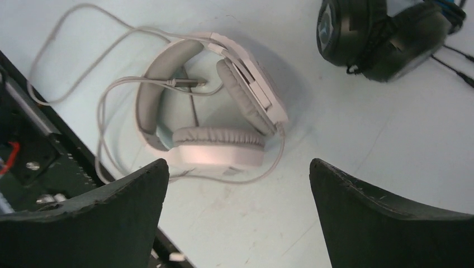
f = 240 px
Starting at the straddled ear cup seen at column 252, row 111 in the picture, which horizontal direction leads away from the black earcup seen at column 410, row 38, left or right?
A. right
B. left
B.
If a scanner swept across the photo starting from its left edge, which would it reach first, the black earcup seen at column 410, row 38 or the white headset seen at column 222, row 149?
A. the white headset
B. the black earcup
A.
